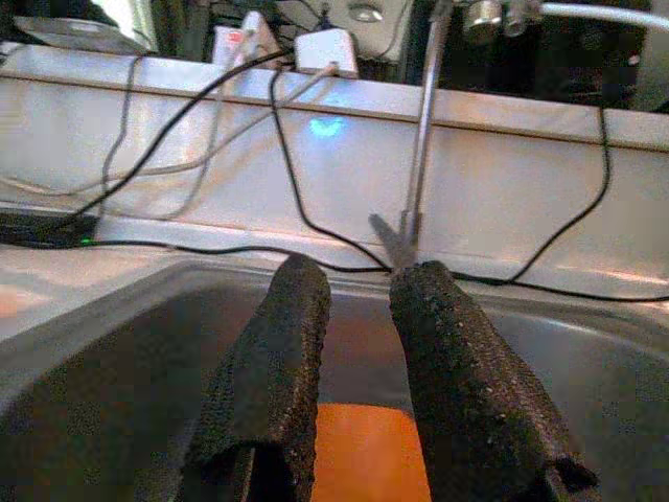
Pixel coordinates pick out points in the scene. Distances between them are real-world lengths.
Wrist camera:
<question>For the log: distance between the spot at pixel (141,46) and the spot at pixel (77,88)?</question>
<answer>Roughly 4.1 inches.</answer>
<question>Estimate, in the real 3D scene, the distance from the spot at pixel (547,55) to the spot at pixel (178,305).</question>
<answer>approx 20.2 inches</answer>
<question>At what distance from the camera does the spot at pixel (77,88) appear?</question>
<answer>Depth: 20.3 inches.</answer>
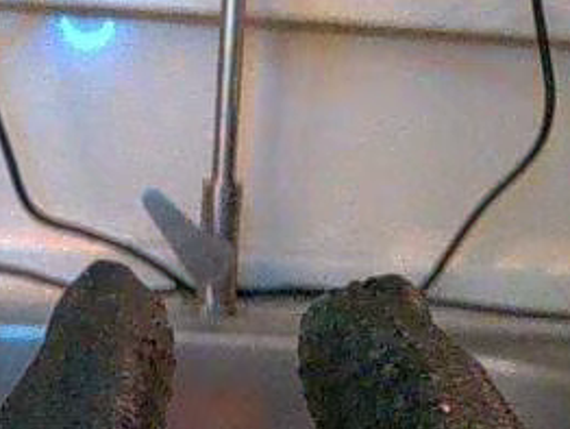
<question>For the log: distance between the spot at pixel (138,18) and the spot at pixel (59,188)?</question>
<answer>Roughly 5.0 inches.</answer>
<question>Estimate, in the real 3D scene, the distance from the spot at pixel (388,260) to the spot at pixel (266,90).</question>
<answer>approx 5.8 inches</answer>
<question>At what distance from the camera does the spot at pixel (59,188) appear?</question>
<answer>Depth: 23.4 inches.</answer>
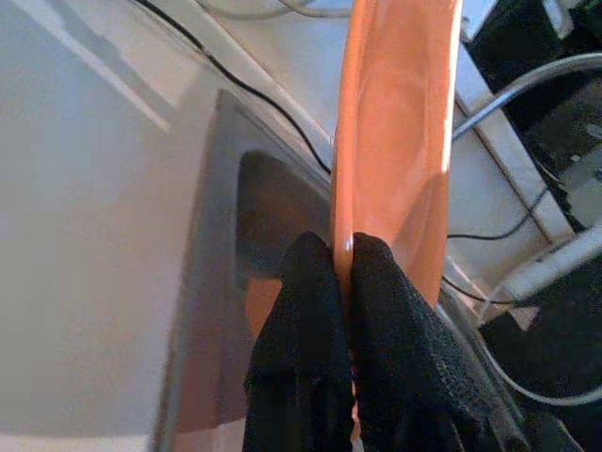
<question>For the log: distance between the spot at pixel (547,143) and the spot at pixel (165,321)?</question>
<answer>Roughly 25.5 inches.</answer>
<question>Estimate, in the real 3D scene, the distance from the spot at pixel (8,143) to the spot at pixel (213,375).</question>
<answer>approx 4.9 inches</answer>
<question>At what distance from the camera does the spot at pixel (440,180) appear?</question>
<answer>Depth: 8.6 inches.</answer>
